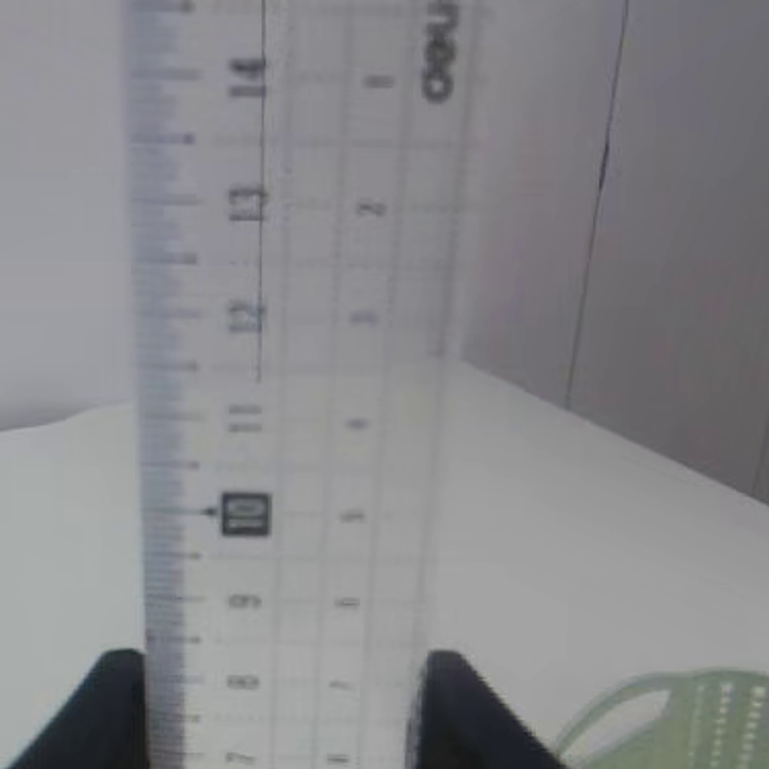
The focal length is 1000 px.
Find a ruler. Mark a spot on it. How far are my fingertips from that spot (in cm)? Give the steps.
Where the fingertips would meet: pixel (282, 722), depth ≈ 12.0 cm
Ruler: pixel (295, 127), depth ≈ 9.1 cm
Forward = object depth − fingertip depth = 9.1 − 12.0 = -2.9 cm
Right of the fingertips ≈ 0.1 cm
Down from the fingertips ≈ -6.1 cm
Total distance = √(forward² + right² + down²) = √((-2.9)² + 0.1² + (-6.1)²) = 6.8 cm
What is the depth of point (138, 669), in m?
0.112
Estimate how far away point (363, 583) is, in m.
0.109
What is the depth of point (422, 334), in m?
0.099
